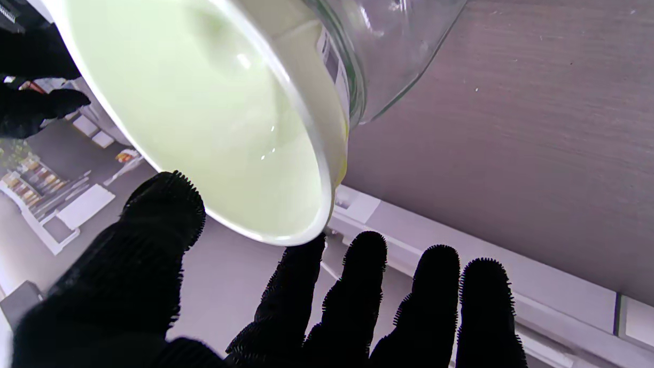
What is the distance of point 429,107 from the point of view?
29.2cm

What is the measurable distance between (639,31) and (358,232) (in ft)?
1.173

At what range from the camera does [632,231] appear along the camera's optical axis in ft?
0.889

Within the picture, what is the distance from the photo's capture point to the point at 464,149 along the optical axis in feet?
1.020

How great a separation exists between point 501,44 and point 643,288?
1.112 ft

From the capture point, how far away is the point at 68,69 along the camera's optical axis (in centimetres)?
24.2

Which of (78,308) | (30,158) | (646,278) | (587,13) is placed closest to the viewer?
(78,308)

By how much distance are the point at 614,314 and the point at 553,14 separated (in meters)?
0.366

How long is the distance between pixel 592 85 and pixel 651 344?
33.2cm

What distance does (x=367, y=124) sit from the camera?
36.9 cm

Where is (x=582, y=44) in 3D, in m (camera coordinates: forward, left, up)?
(0.182, -0.156, 0.085)

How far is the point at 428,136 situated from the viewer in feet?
1.071

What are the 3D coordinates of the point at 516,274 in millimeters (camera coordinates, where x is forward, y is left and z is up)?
(385, -250, -120)

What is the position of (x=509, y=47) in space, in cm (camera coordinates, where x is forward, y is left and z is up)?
(20.8, -12.7, 9.5)

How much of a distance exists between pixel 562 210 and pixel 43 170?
92.7cm

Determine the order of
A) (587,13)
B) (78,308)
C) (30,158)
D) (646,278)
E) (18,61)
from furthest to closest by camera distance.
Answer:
(30,158) → (646,278) → (18,61) → (587,13) → (78,308)

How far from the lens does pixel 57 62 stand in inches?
9.28

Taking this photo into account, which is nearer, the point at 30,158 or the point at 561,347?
the point at 561,347

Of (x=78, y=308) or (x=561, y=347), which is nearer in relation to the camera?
(x=78, y=308)

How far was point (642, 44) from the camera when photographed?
0.543 feet

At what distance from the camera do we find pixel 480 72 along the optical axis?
0.769 ft

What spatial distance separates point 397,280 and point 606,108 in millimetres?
285

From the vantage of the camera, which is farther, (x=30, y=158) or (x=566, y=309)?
(x=30, y=158)
